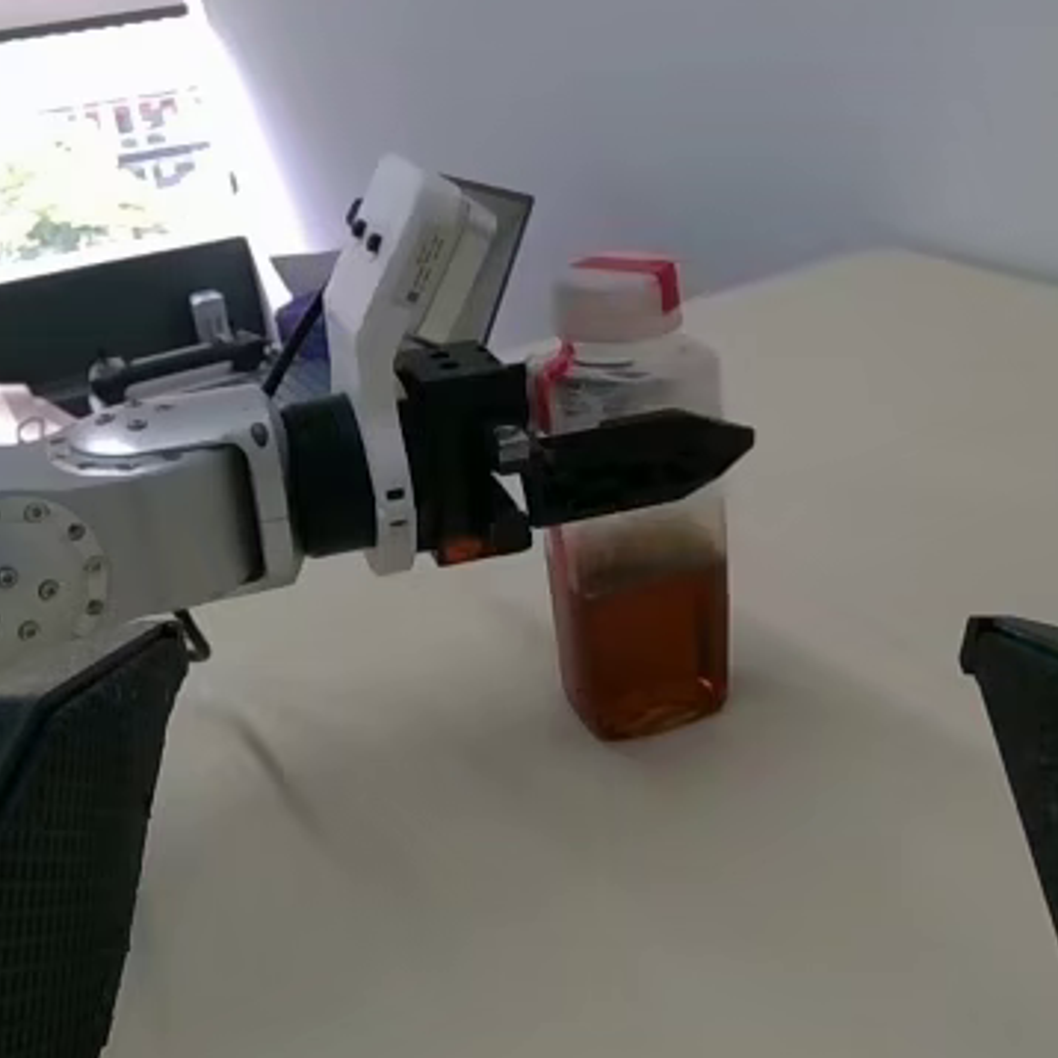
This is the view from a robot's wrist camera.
Q: If a loop walks image rows from top to bottom, which of the cap at (613, 297) or the bottle at (639, 577) does it hit last?
A: the bottle
Q: With y measured upward from the image's bottom edge, which of the cap at (613, 297) or the bottle at (639, 577) comes first when sorting by y descending?
A: the cap
